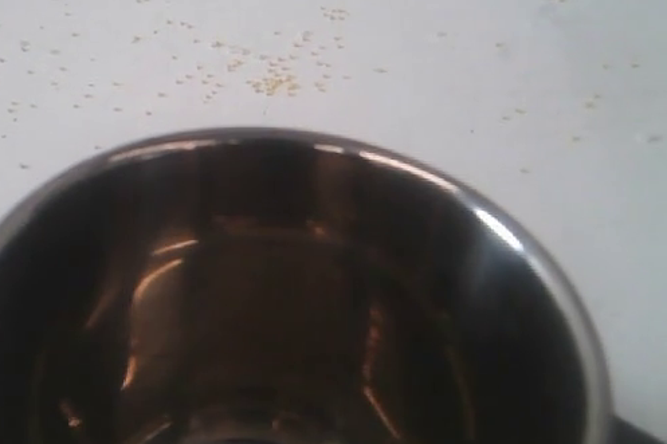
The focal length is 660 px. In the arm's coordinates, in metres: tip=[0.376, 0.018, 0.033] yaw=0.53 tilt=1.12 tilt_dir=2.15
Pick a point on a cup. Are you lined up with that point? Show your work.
Cup: at (269, 345)
Going straight down, the gripper lands at: (250, 394)
Error right in the image ≈ 0.004 m
Error up in the image ≈ 0.006 m
Image right, in the arm's axes = (cos(yaw), sin(yaw)) = (cos(0.53), sin(0.53)) = (0.863, 0.506)
Image up, in the arm's axes = (-sin(yaw), cos(yaw)) = (-0.506, 0.863)
Move = error right × image right + error up × image up = 0.004 × (0.863, 0.506) + 0.006 × (-0.506, 0.863) = (0.000, 0.007) m
Goal = tip + move = (0.376, 0.018) + (0.000, 0.007) = (0.376, 0.025) m
Length of the move = √(0.000² + 0.007²) = 0.007 m
Lined up (within 0.02 m)? 0.007 < 0.02, so yes
